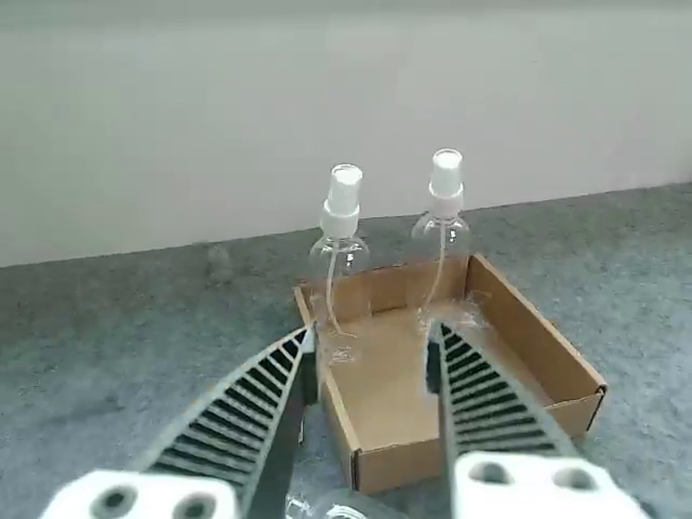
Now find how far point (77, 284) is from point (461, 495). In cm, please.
44.8 centimetres
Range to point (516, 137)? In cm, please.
51.2 centimetres
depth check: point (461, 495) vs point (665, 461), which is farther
point (665, 461)
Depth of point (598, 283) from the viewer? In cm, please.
42.3 centimetres
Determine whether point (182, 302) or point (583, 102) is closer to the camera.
point (182, 302)
